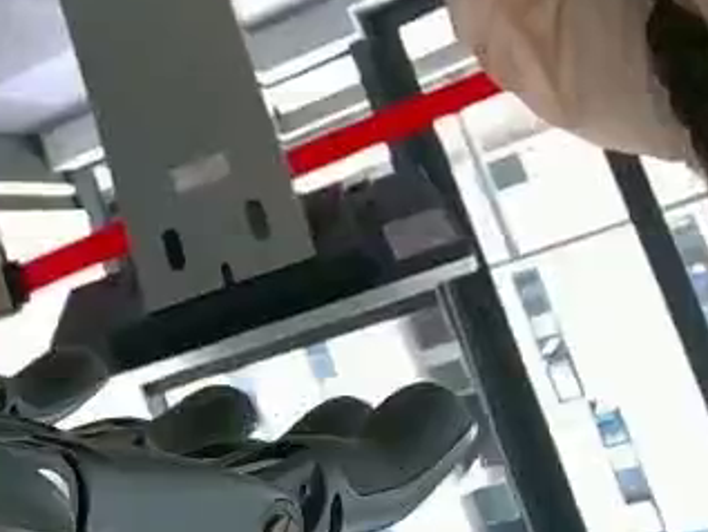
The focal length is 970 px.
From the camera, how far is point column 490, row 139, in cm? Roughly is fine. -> 372 centimetres
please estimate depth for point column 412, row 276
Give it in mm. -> 1096 millimetres
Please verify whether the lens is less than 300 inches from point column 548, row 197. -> yep
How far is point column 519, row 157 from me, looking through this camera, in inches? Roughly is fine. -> 147 inches
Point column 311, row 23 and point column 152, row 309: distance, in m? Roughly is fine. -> 2.70 metres
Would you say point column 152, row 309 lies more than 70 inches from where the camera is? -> nope
